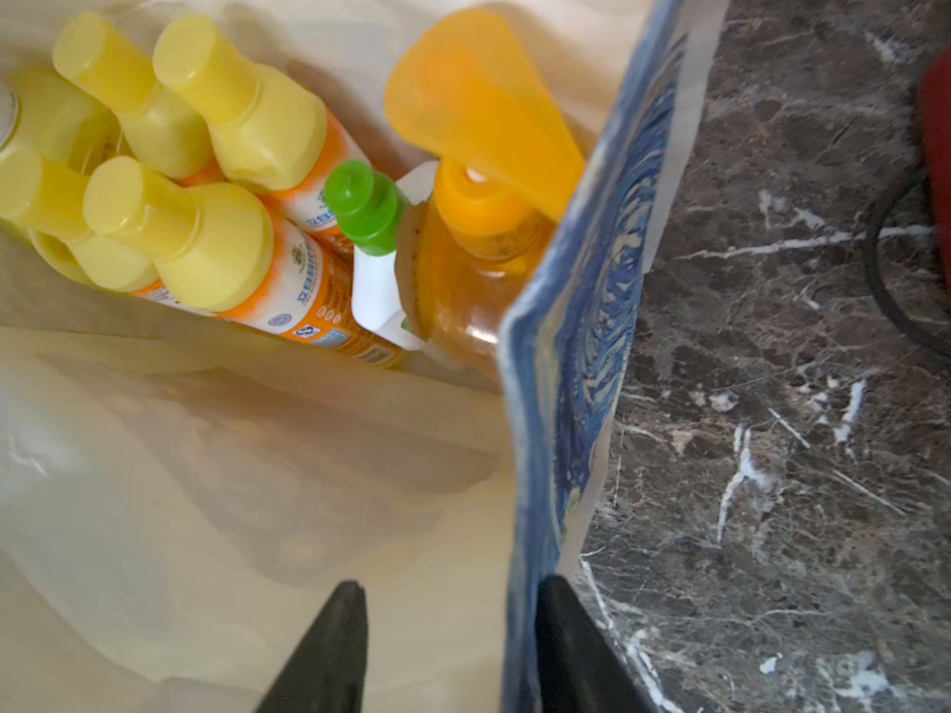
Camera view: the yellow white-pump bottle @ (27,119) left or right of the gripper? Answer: left
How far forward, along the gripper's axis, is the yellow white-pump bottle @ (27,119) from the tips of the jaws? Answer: about 0.165 metres
